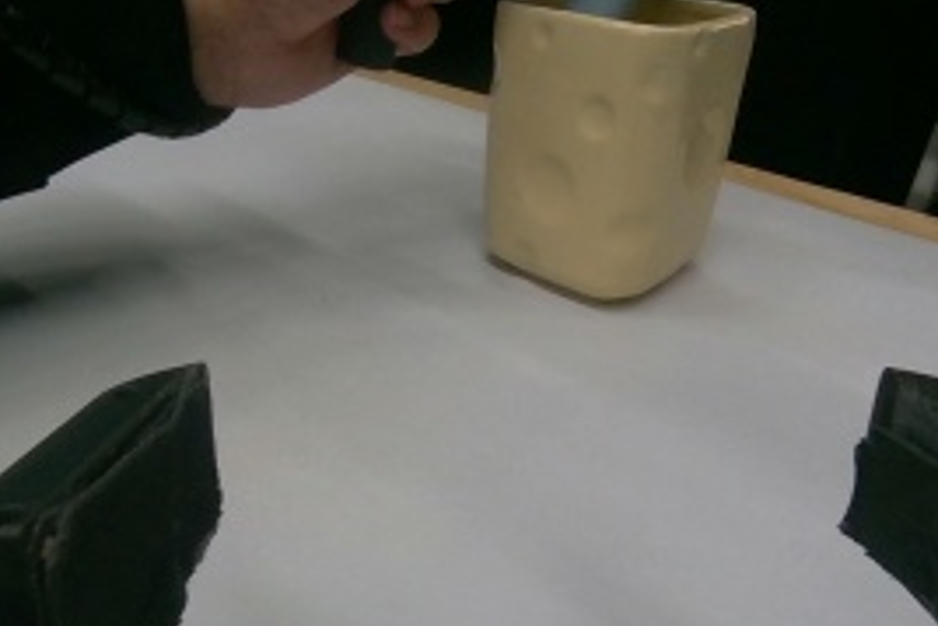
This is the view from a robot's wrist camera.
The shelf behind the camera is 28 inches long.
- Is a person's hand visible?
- Yes, at the top left
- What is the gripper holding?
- Nothing
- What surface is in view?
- A white tabletop with a wooden edge
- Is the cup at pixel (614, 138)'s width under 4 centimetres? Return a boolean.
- false
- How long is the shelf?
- The shelf is 28 inches long.
